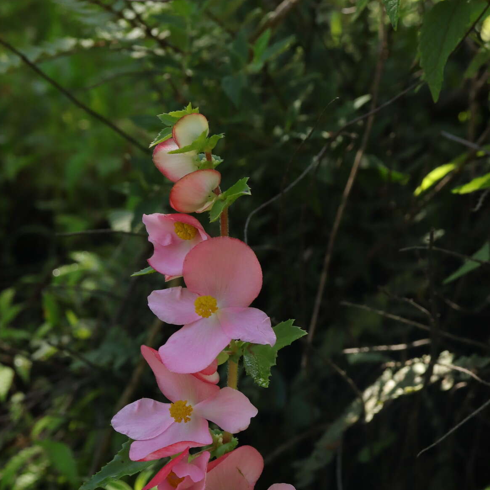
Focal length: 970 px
Q: how long is the pink flower petal seen at (172, 440) actually, not in the image
I need it in cm.
A: 3 centimeters.
Q: At what distance from the camera does the pink flower petal seen at (172, 440) appear (cm)?
A: 34 centimeters.
